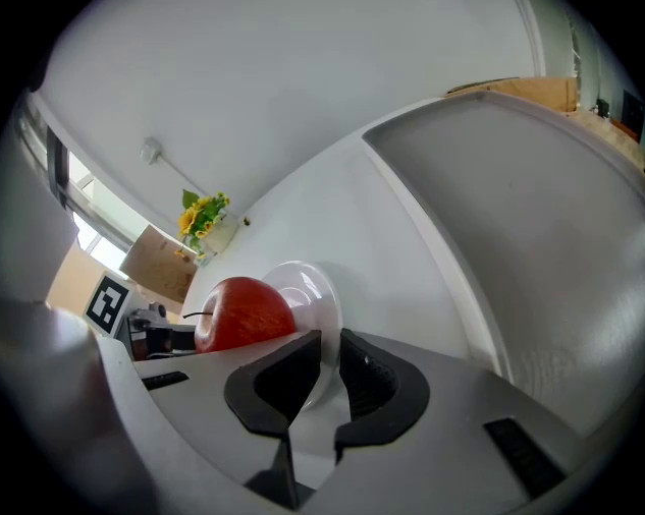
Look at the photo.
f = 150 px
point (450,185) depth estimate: 10.2 cm
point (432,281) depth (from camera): 8.8 cm
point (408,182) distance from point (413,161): 7.2 cm
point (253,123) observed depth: 39.6 cm
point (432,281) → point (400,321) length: 3.4 cm
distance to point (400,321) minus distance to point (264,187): -49.2 cm
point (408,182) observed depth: 10.1 cm
